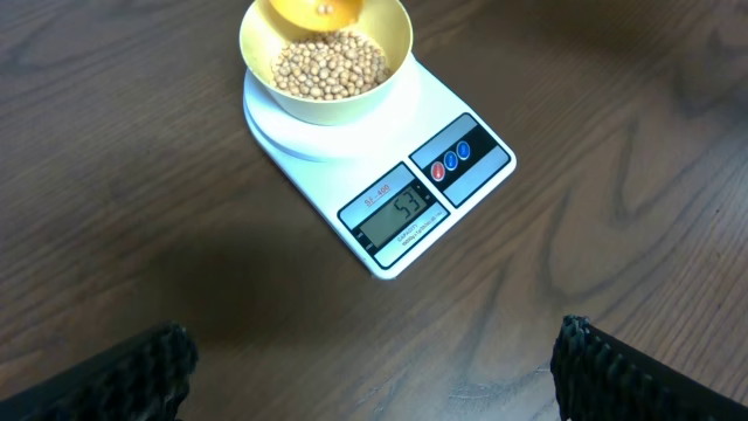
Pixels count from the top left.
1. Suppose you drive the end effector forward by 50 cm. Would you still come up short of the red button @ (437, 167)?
no
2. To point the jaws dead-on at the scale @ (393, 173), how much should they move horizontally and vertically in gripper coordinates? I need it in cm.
1.2 to the right and 2.9 down
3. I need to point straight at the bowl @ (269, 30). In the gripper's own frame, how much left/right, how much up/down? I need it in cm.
8.0 to the left and 6.9 up
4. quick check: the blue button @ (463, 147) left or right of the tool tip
right
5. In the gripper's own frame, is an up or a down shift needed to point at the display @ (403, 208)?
down
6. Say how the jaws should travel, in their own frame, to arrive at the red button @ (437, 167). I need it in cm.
4.7 to the right, 2.7 down and 20.9 forward
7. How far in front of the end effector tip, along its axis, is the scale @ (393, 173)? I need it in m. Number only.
0.200
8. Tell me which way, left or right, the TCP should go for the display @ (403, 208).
right
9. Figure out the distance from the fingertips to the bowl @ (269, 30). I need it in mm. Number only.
261
